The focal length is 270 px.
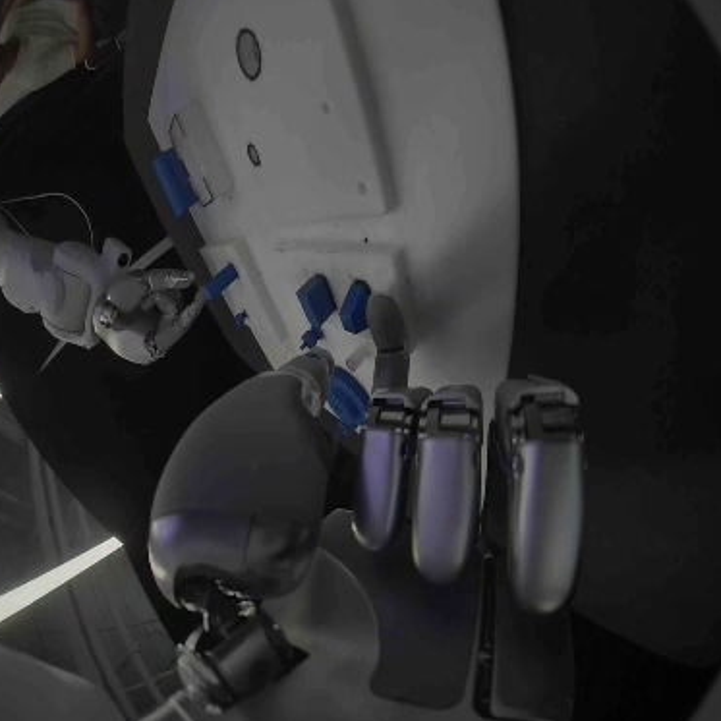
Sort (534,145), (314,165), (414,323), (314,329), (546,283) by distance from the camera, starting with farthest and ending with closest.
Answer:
(314,329), (414,323), (314,165), (546,283), (534,145)

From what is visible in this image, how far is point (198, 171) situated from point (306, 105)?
0.146 metres

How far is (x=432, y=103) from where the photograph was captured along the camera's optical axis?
74 mm

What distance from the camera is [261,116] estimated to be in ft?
0.367

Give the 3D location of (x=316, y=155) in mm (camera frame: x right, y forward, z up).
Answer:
(-20, 108, 77)

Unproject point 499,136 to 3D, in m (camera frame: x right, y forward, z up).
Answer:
(0.046, 0.067, 0.058)

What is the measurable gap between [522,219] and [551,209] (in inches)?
0.45

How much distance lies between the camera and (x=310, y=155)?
0.110m

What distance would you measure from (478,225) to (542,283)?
0.104 feet

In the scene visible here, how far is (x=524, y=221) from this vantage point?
0.082 meters

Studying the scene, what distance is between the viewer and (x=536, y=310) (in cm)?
9.7

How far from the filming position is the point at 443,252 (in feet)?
0.357

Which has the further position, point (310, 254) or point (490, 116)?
point (310, 254)

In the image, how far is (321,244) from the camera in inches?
6.08

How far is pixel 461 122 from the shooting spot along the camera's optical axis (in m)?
0.072

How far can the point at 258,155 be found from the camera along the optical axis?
134 millimetres

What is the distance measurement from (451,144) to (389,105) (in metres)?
0.027

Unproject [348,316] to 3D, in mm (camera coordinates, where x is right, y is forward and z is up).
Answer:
(-6, 137, 19)

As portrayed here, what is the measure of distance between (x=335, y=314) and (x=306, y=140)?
0.095 m

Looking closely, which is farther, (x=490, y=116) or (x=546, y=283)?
(x=546, y=283)

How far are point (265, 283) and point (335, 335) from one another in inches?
3.98

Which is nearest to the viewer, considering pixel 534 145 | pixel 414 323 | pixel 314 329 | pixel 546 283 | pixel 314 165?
pixel 534 145

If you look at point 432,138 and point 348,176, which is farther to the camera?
point 348,176
